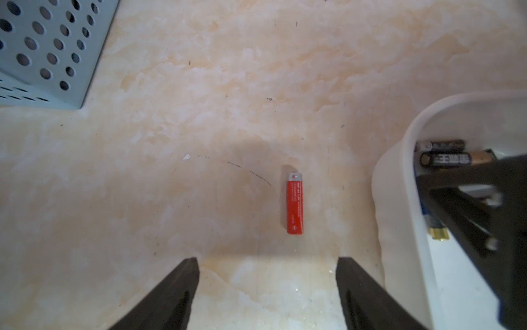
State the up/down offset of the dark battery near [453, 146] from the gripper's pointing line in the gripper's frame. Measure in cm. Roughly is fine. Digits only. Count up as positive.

3

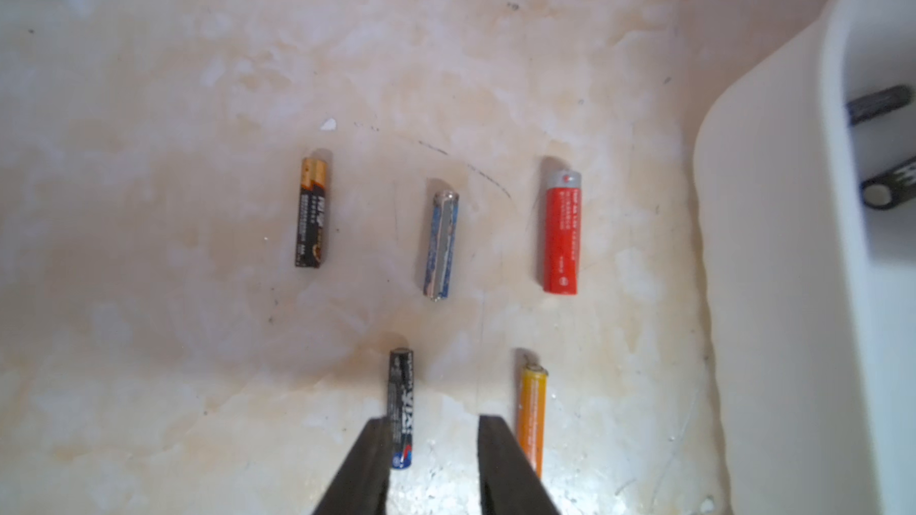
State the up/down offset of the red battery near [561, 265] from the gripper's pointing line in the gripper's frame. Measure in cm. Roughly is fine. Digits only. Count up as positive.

2

